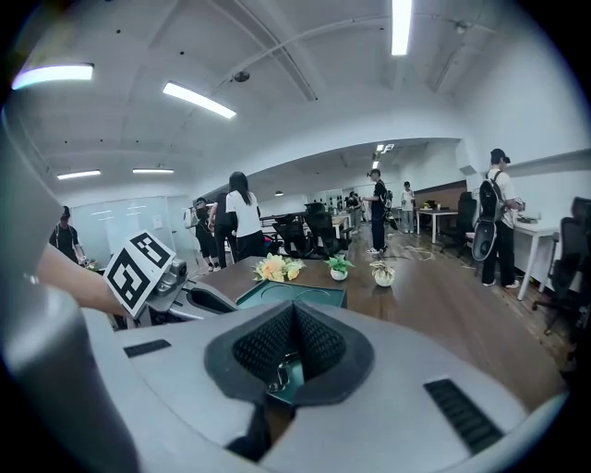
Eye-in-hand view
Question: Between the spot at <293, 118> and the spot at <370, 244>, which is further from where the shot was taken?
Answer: the spot at <370, 244>

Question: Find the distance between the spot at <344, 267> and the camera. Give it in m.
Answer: 0.46 meters

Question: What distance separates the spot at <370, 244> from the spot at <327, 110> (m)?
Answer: 3.17 meters

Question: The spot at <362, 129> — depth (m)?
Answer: 2.03 meters

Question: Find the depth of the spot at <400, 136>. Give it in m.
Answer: 1.77 meters

